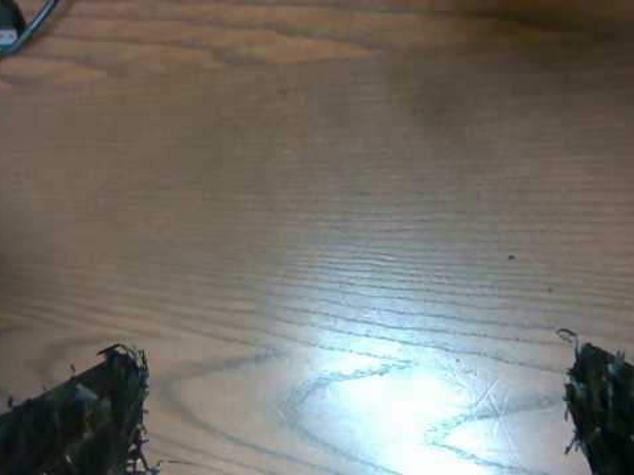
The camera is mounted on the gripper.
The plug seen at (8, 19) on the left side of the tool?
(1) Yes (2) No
(1)
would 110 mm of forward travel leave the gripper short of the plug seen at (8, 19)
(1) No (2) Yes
(2)
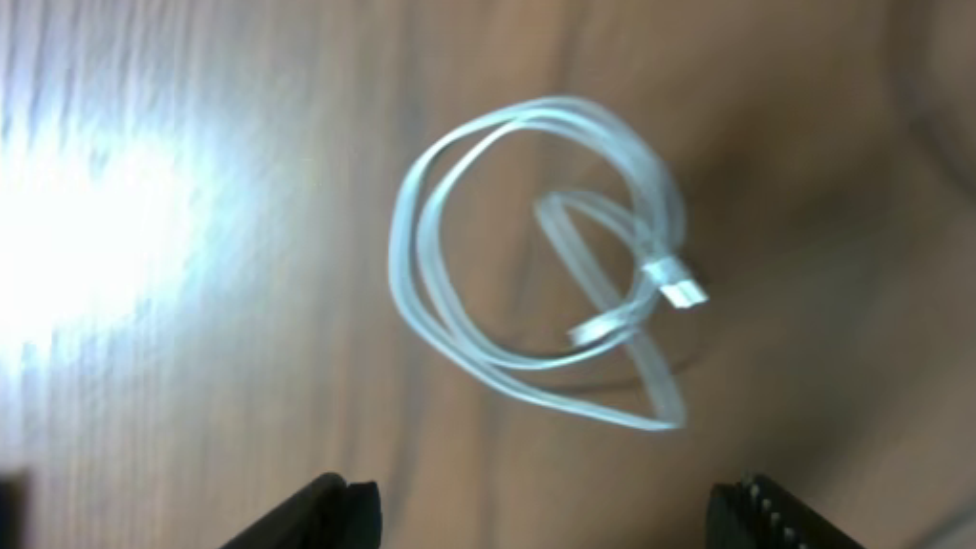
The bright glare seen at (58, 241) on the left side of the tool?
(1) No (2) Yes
(2)
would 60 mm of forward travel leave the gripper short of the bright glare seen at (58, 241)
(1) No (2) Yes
(2)
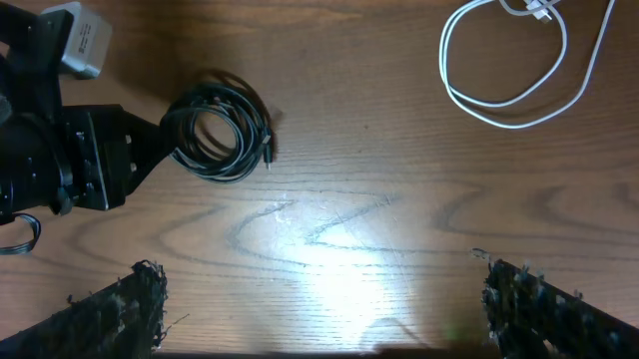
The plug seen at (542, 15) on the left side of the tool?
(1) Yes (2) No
(2)
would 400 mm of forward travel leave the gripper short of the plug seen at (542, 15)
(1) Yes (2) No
(2)
